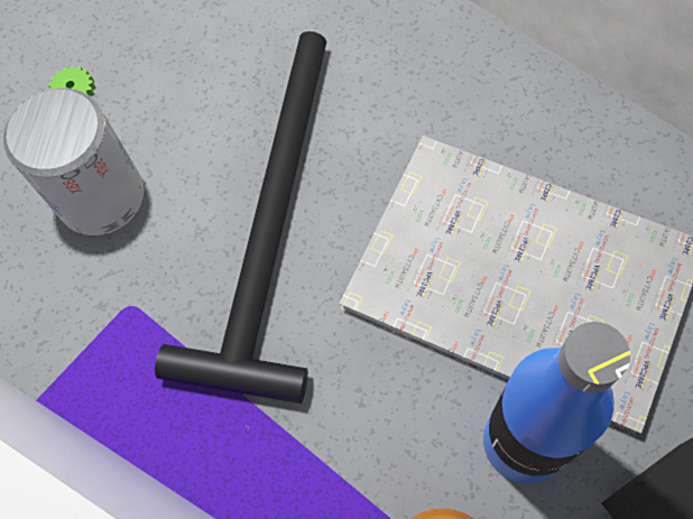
3D distance between the book near (520, 271) and the hammer near (259, 260): 200 mm
direct distance pixel (620, 247)–the can near (74, 160): 410 mm
pixel (520, 348) observed depth: 611 mm
farther from camera (the bottle near (556, 404) vs pixel (553, 82)): Pixel (553, 82)
the can near (74, 160) camera distance: 582 mm
measured depth of the hammer near (259, 260): 636 mm
